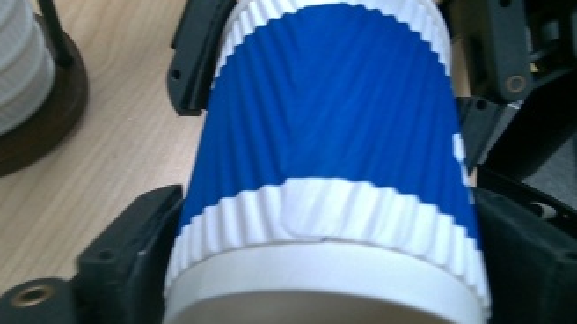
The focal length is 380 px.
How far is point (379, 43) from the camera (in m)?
0.073
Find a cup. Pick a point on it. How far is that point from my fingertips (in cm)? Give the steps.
Where the fingertips would meet: pixel (309, 212), depth: about 11.4 cm
Cup: pixel (326, 291), depth: about 5.1 cm
Ahead = object depth - fingertip depth = 5.1 - 11.4 = -6.3 cm
Right of the fingertips: about -0.3 cm
Down from the fingertips: about 0.6 cm
Distance = sqrt(ahead^2 + right^2 + down^2) = sqrt((-6.3)^2 + (-0.3)^2 + 0.6^2) = 6.3 cm
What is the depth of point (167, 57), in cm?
22.8
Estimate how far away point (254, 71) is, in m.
0.074
